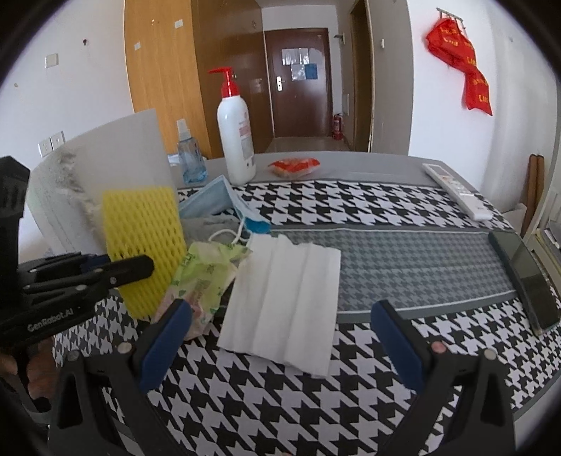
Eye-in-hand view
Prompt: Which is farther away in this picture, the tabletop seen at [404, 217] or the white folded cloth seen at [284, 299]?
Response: the tabletop

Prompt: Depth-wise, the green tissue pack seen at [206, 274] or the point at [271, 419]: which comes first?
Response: the point at [271, 419]

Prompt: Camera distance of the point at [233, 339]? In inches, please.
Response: 5.4 in

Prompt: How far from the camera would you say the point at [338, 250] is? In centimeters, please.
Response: 19.8 cm

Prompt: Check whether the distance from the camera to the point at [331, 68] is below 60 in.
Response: no

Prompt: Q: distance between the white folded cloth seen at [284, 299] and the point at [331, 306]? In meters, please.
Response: 0.036 m

